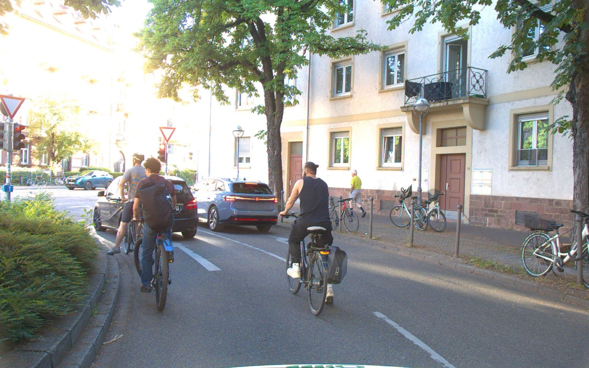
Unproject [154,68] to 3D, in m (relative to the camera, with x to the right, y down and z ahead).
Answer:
(-6.40, -4.74, 21.93)

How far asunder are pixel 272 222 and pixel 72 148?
130 ft

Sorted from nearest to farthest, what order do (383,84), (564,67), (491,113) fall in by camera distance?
(564,67)
(491,113)
(383,84)

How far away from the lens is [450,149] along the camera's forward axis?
17.5m

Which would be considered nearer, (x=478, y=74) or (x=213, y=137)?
(x=478, y=74)

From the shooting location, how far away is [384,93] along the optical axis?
66.6ft

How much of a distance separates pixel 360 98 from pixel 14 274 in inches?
716

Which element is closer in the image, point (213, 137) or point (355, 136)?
point (355, 136)

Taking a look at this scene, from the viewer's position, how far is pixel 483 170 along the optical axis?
53.4ft

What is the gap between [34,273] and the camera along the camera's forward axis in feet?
15.1

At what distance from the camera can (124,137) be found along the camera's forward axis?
2552 inches

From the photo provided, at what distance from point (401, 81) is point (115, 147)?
50.4 m

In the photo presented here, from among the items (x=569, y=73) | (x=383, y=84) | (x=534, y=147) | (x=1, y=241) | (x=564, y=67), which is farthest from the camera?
(x=383, y=84)

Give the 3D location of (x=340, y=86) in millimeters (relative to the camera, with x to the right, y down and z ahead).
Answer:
(2154, -4718, 26023)

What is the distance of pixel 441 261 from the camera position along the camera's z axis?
9.90 metres

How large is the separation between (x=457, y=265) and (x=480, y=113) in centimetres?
809

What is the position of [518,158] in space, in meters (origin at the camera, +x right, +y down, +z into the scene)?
(6.76, -0.66, 15.25)

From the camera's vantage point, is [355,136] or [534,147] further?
[355,136]

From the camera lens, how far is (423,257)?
10467 millimetres

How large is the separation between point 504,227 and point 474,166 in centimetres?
232

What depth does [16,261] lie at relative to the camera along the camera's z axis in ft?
15.1

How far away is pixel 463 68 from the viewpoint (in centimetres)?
1869

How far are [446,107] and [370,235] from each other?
19.7 ft
